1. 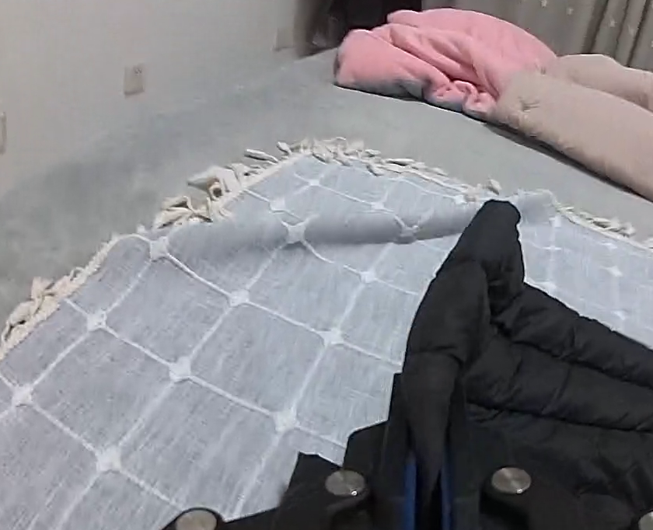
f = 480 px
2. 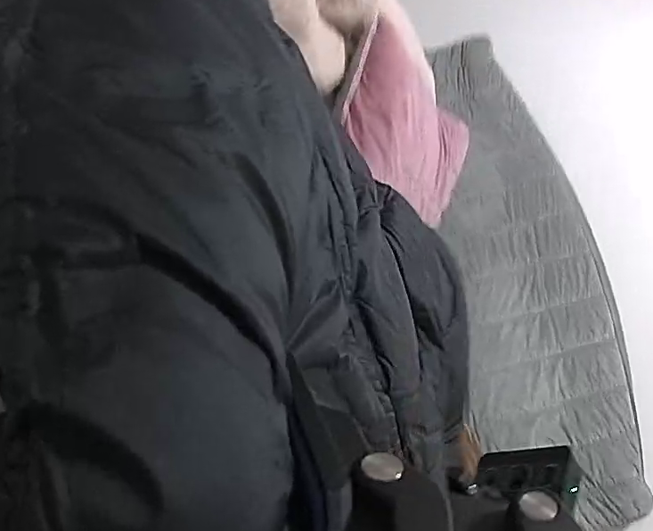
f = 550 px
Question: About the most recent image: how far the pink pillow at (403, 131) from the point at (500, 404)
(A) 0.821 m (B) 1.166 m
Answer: A

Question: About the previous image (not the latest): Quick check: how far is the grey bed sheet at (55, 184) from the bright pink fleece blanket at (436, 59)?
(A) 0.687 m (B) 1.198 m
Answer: A

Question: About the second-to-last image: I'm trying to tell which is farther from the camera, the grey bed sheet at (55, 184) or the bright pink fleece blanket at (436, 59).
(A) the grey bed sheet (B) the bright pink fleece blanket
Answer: B

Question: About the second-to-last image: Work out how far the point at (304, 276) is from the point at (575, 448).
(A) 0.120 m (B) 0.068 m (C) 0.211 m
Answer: C

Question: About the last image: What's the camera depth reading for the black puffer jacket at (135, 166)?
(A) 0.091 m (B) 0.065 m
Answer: A

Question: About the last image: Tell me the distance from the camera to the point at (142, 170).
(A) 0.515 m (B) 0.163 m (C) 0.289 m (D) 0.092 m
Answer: D

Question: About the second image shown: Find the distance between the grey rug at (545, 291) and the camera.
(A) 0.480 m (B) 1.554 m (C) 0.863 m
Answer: B

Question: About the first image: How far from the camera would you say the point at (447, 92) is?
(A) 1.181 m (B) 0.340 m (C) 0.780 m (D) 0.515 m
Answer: C

